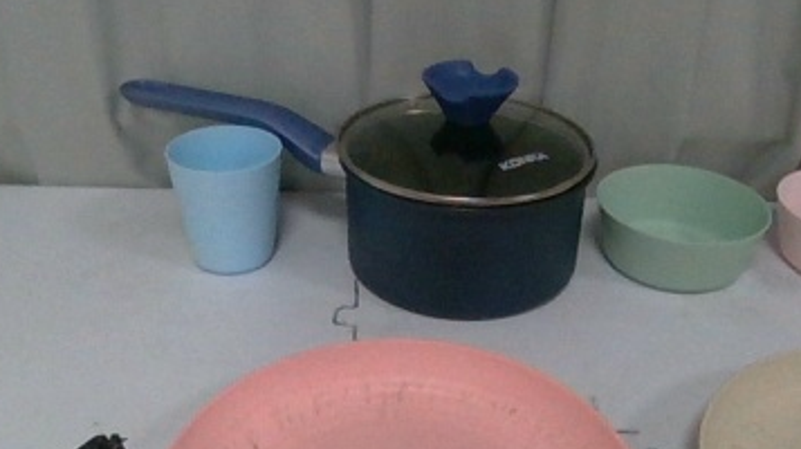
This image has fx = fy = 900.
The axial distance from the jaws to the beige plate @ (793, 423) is 28.9 cm.
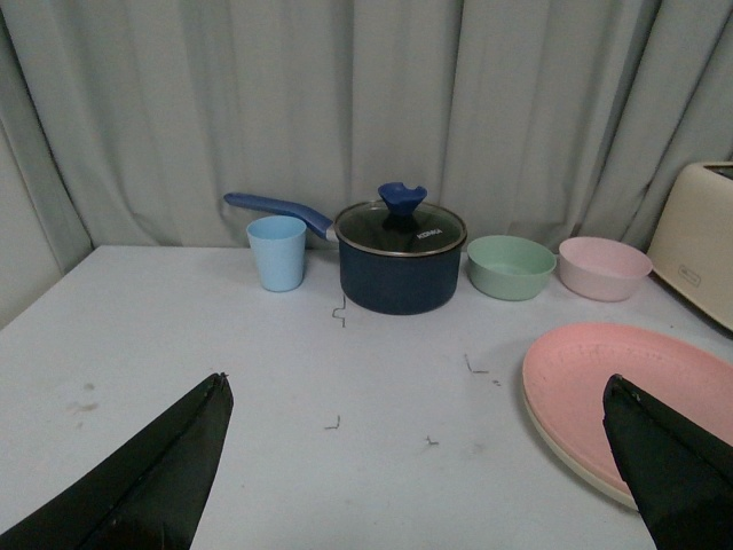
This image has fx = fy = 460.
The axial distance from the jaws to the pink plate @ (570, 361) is 29.3 cm.
